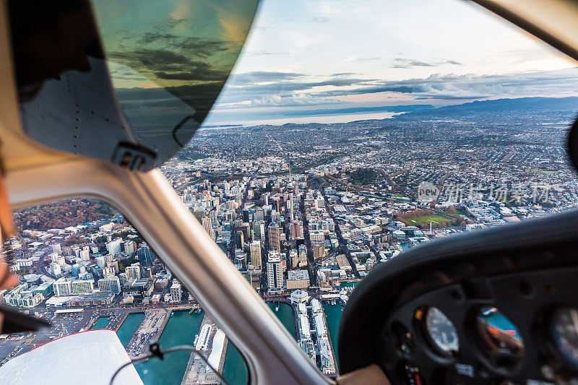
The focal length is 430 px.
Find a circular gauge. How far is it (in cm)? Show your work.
Location: (499, 333)
Edge pixels: (480, 309), (517, 355)
Apparent span = √((517 - 480)² + (355 - 309)²) = 59 px
True span ≈ 7.8 cm
Distance from the camera = focal length · true span / apparent span = 430 · 7.8 / 59 = 56.8 cm
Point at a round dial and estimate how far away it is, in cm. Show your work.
Location: (441, 331)
Edge pixels: (429, 308), (453, 352)
Apparent span = √((453 - 429)² + (352 - 308)²) = 50 px
True span ≈ 7.6 cm
Distance from the camera = focal length · true span / apparent span = 430 · 7.6 / 50 = 65.4 cm
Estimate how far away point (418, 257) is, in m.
0.629
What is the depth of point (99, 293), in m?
0.720
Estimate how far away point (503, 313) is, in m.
0.545
